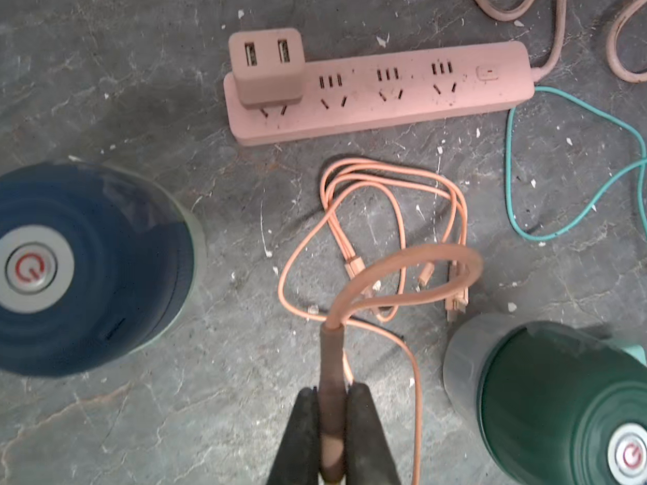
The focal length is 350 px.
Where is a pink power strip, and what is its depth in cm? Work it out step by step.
Position in the image: (371, 92)
Opposite edges: (228, 111), (530, 68)
Apparent size = √((530 − 228)² + (111 − 68)²) = 305 px
Real size ≈ 22.7 cm
Depth = focal length × real size / apparent size = 350 × 22.7 / 305 = 26.0 cm
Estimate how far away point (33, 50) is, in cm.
24.0
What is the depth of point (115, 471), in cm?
22.6
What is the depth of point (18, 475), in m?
0.218
